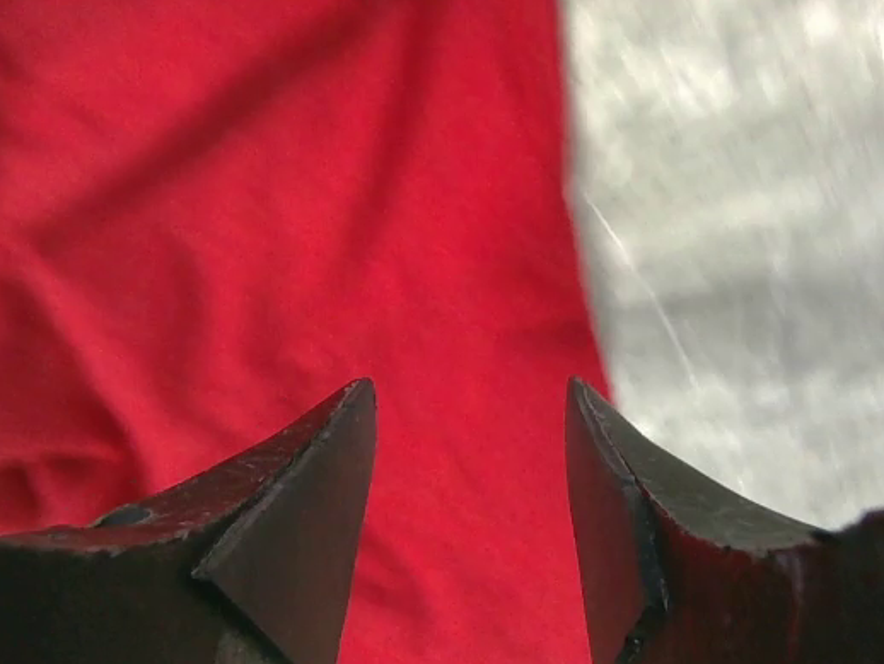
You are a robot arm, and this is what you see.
The red cloth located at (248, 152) lies ahead of the gripper tips, along the gripper axis, by 0.09 m.
To line up with the red cloth, the gripper must shift left.
